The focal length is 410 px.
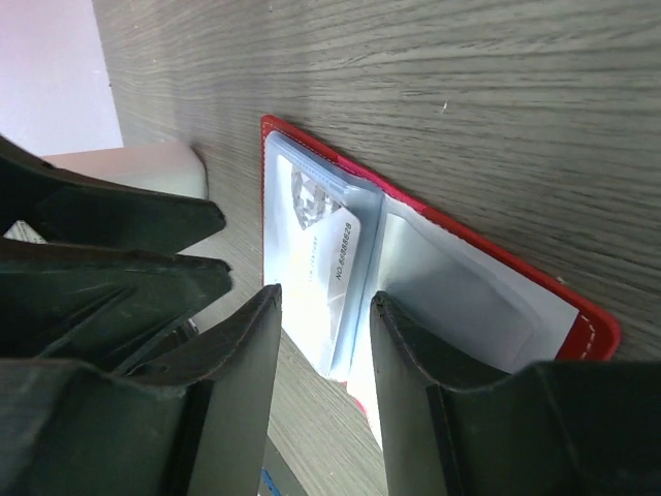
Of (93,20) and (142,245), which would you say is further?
(93,20)

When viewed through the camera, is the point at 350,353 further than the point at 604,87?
Yes

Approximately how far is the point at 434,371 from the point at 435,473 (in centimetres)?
1.7

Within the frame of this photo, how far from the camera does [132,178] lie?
266mm

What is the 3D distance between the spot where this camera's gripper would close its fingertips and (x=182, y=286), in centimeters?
5.3

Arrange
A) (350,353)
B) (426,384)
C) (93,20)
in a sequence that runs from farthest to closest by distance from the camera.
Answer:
(93,20), (350,353), (426,384)

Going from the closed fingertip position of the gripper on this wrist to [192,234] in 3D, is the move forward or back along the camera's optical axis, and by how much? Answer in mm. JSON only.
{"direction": "forward", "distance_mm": 56}

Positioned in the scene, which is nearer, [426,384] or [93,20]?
[426,384]

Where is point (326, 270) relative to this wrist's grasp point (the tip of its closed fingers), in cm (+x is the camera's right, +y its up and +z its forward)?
(0.1, 0.9, 0.6)

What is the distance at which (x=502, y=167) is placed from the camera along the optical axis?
99 mm

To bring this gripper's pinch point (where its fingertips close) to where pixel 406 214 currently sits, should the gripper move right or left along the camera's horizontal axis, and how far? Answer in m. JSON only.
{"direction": "right", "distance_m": 0.026}

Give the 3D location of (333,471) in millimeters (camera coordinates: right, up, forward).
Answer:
(1, -133, 238)

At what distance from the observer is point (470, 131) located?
10.5 cm

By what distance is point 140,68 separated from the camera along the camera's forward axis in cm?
39.4

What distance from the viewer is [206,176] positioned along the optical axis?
0.298 metres

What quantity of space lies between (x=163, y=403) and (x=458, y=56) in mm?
101

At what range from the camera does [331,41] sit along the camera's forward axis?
14.3 centimetres

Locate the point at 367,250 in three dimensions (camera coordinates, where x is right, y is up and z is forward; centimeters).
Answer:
(1.2, -0.1, 14.3)

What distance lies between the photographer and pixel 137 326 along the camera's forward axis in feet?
0.495

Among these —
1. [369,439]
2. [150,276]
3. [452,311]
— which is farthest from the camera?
[369,439]

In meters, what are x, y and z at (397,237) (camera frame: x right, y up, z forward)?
(0.022, 0.003, 0.135)

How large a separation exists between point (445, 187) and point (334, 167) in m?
0.046

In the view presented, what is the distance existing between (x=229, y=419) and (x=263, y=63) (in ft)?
0.533

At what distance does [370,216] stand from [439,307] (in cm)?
3.7

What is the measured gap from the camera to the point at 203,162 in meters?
0.296

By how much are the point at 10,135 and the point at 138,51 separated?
1.119ft

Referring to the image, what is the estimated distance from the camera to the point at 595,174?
0.270ft
